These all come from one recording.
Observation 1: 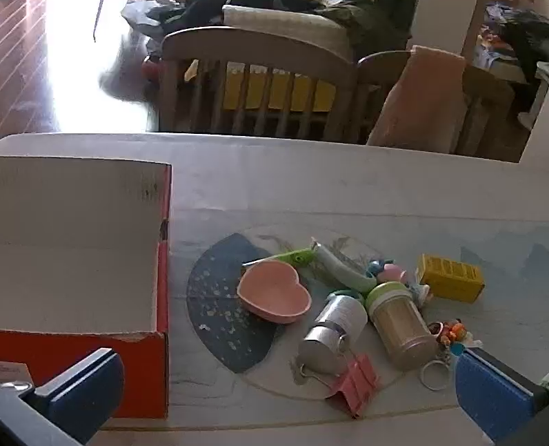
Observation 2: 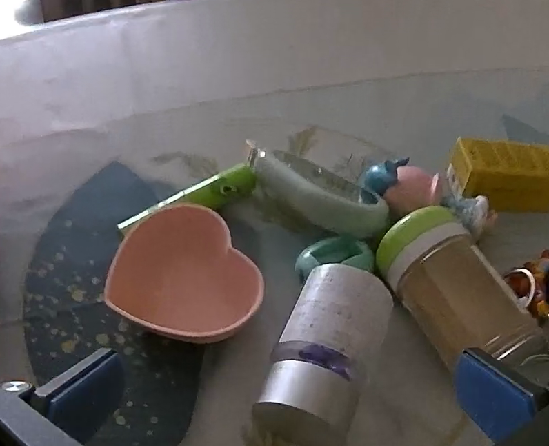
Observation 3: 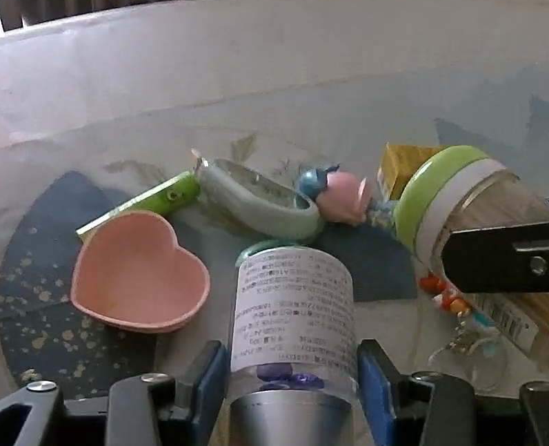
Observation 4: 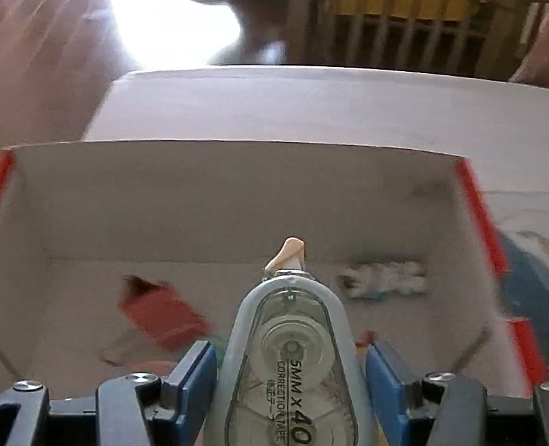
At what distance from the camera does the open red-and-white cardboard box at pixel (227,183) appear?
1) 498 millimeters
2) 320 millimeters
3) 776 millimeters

2

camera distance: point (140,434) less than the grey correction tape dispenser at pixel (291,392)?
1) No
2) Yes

2

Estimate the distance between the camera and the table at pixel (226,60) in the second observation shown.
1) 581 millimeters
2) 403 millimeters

2

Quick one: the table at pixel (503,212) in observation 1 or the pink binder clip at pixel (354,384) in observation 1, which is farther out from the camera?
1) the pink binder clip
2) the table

2

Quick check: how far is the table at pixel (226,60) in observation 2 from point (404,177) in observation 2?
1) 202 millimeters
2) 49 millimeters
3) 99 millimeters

1

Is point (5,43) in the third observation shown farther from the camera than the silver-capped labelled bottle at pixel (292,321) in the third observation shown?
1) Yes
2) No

1

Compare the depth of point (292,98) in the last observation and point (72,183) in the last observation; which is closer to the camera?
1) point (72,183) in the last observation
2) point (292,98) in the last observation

1

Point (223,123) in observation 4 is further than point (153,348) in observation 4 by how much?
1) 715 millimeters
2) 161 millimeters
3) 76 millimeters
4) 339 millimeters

2

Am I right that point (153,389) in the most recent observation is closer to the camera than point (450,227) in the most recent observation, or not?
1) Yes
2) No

1

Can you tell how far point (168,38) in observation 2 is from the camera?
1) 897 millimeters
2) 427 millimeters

2

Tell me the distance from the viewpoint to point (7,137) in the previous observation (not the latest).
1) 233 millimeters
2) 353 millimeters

2

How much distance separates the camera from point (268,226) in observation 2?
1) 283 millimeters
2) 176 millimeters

1

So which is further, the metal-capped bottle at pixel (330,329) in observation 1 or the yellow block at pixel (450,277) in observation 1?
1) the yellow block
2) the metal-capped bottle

1

